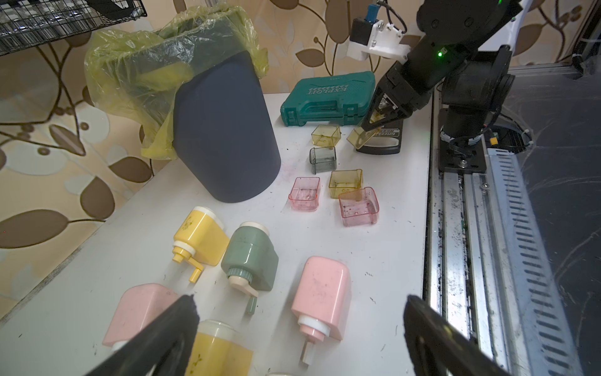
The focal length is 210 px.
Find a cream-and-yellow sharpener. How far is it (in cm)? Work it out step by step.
Position in the image: (201, 240)
Opposite edges: (182, 223), (216, 264)
Span in the image = sqrt((216 - 182)**2 + (264 - 223)**2) = 53 px
Physical span ~ 8.9 cm
Distance from the camera = focal length * physical span / span in the image = 210 * 8.9 / 53 = 35.3 cm
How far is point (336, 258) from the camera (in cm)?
32.9
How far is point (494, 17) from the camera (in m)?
0.184
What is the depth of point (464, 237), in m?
0.311
